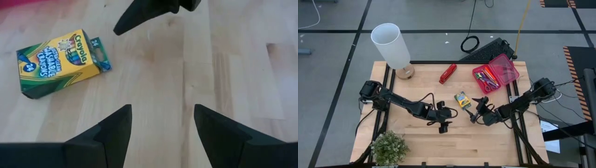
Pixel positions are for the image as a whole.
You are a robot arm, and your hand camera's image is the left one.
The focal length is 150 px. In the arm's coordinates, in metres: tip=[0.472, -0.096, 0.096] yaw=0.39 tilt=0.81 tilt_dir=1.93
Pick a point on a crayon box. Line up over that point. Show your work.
Crayon box: pixel (58, 61)
Where the gripper would land: (156, 133)
Error right in the picture ≈ -0.137 m
Error up in the picture ≈ 0.092 m
Picture right, in the arm's axes = (cos(yaw), sin(yaw)) = (cos(0.39), sin(0.39)) = (0.925, 0.380)
Picture up, in the arm's axes = (-sin(yaw), cos(yaw)) = (-0.380, 0.925)
Move = error right * picture right + error up * picture up = -0.137 * (0.925, 0.380) + 0.092 * (-0.380, 0.925) = (-0.162, 0.033) m
New position = tip + move = (0.472, -0.096) + (-0.162, 0.033) = (0.310, -0.063) m
Length of the move = sqrt((-0.162)^2 + 0.033^2) = 0.165 m
Already lined up (within 0.02 m)? 0.165 >= 0.02, so no
